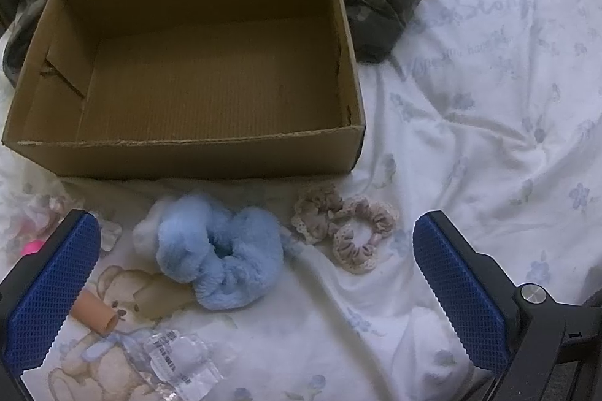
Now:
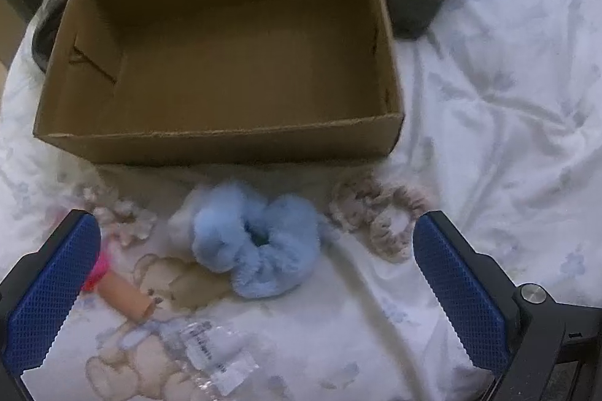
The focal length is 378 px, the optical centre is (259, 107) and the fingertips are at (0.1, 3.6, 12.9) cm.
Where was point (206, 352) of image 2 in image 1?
[170, 362]
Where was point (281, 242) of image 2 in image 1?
[245, 253]
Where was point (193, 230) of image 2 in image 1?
[158, 239]
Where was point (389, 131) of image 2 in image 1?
[351, 144]
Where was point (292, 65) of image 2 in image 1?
[257, 84]
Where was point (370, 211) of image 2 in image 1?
[332, 225]
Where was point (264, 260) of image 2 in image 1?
[227, 272]
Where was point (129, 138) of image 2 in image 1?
[97, 146]
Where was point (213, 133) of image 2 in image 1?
[180, 143]
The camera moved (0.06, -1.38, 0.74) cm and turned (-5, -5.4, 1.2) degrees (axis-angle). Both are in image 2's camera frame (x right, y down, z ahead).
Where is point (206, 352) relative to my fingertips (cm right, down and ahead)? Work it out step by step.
Match in image 1: (170, 362)
Lens distortion: too large to triangulate
Depth ~ 22.6 cm
Right of the camera ~ -3.7 cm
Down from the camera ~ 17.4 cm
Offset = (right, down, depth) - fingertips = (-3.7, 17.4, 22.6) - (0.1, 3.6, 12.9) = (-3.8, 13.8, 9.7) cm
If I closed now, would that point be between the fingertips? no
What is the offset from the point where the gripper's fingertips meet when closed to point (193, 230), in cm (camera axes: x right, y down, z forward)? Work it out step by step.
Match in image 1: (158, 239)
Lens distortion: too large to triangulate
Depth ~ 23.9 cm
Right of the camera ~ -4.3 cm
Down from the camera ~ 8.2 cm
Offset = (right, down, depth) - fingertips = (-4.3, 8.2, 23.9) - (0.1, 3.6, 12.9) = (-4.4, 4.6, 11.0) cm
If I closed now, would that point be between the fingertips? no
